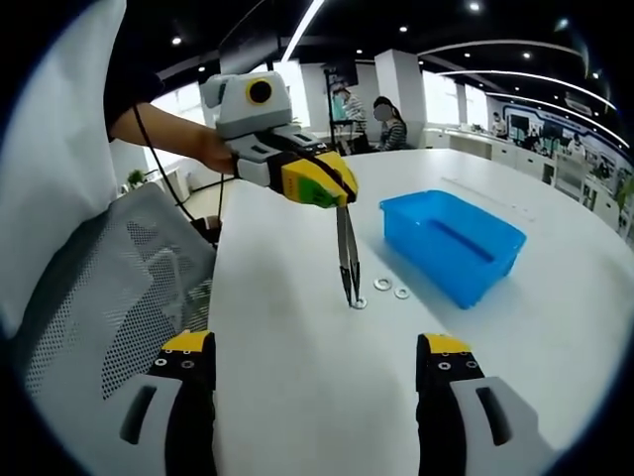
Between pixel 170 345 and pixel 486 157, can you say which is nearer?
pixel 170 345

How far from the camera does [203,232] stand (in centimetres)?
98.2

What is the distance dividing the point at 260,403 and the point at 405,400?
0.11 m

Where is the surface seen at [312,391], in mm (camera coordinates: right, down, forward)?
(-4, 109, 126)

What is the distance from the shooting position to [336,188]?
129mm

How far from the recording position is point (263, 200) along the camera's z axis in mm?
488

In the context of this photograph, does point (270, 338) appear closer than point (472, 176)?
Yes

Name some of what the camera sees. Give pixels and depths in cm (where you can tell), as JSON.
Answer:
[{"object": "tweezers", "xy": [347, 249], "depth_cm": 15.7}, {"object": "washer", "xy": [357, 303], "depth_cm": 19.4}, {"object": "blue container", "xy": [452, 243]}, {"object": "mesh chair", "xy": [119, 297]}]

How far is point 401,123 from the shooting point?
75.64 inches

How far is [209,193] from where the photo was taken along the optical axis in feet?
12.20

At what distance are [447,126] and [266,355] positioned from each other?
6.24 m

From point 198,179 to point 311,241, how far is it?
15.731 ft

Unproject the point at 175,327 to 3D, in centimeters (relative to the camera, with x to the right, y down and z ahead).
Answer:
(-16.4, 9.8, 18.6)

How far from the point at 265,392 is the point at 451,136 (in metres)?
3.43

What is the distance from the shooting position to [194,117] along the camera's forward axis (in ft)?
11.11

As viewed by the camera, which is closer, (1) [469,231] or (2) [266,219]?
(1) [469,231]

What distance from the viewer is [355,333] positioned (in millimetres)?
166

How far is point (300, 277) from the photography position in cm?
23.9
